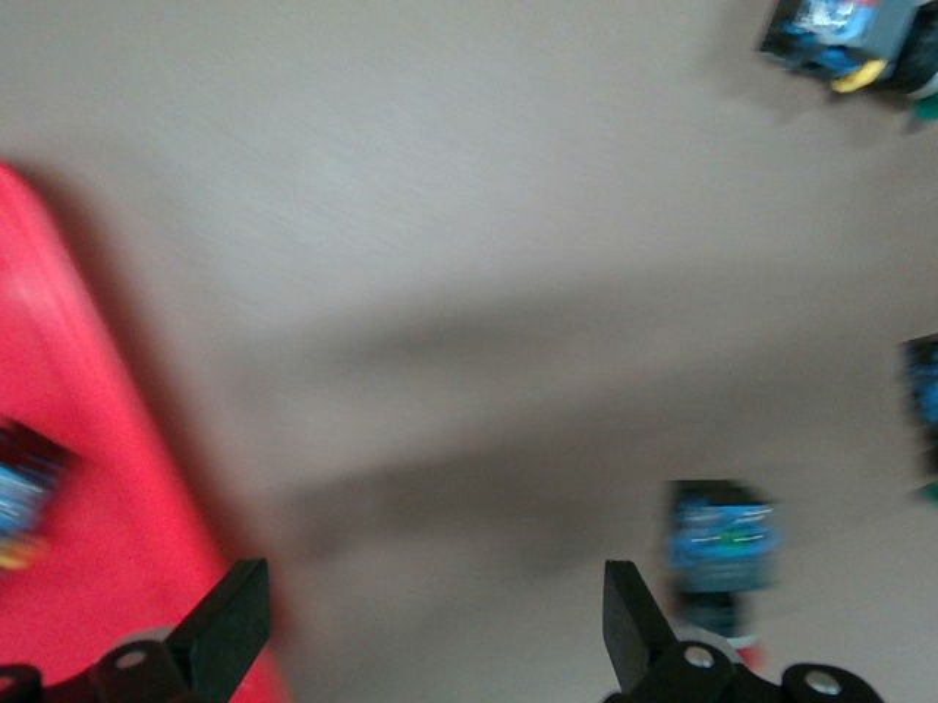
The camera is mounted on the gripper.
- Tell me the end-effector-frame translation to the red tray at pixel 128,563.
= Left: 132 millimeters, down: 28 millimeters, forward: 65 millimeters.
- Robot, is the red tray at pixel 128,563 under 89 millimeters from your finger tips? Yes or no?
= No.
